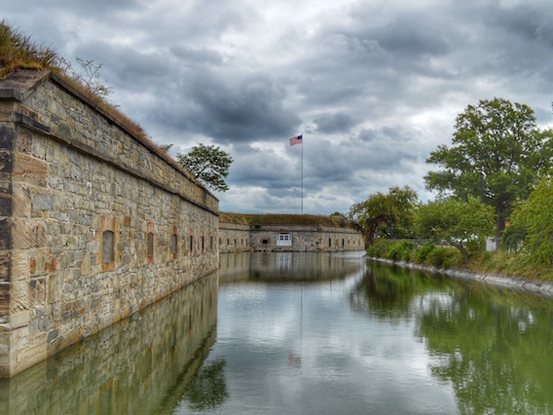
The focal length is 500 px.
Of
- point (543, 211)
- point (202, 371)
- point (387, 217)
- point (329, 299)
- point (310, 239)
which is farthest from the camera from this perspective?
point (310, 239)

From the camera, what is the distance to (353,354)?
818 centimetres

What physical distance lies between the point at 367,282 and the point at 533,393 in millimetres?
16074

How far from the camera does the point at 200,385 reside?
6.33 meters

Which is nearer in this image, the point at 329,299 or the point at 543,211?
the point at 329,299

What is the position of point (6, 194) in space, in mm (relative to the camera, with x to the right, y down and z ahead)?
(-3606, -175, 6617)

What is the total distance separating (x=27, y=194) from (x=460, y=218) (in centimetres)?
2442

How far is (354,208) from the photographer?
203 feet

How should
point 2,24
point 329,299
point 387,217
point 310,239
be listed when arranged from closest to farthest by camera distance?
point 2,24 → point 329,299 → point 387,217 → point 310,239

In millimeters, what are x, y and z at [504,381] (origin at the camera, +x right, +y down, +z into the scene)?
(3000, 2285, 6674)

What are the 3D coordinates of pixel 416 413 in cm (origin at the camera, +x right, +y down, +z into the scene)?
(148, 218, 535)

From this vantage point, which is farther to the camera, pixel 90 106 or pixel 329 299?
pixel 329 299

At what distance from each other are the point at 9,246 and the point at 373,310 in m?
9.57

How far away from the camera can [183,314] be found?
39.9ft

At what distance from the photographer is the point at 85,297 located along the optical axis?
29.3 ft

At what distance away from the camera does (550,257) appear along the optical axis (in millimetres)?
19802

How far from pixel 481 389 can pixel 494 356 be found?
2149mm

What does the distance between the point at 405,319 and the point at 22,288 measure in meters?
8.58

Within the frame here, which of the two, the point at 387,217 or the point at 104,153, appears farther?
the point at 387,217

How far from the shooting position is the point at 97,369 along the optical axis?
699cm

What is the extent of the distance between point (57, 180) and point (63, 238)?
0.95m

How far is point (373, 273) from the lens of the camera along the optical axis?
28.8 m

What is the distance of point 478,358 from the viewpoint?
8038 mm
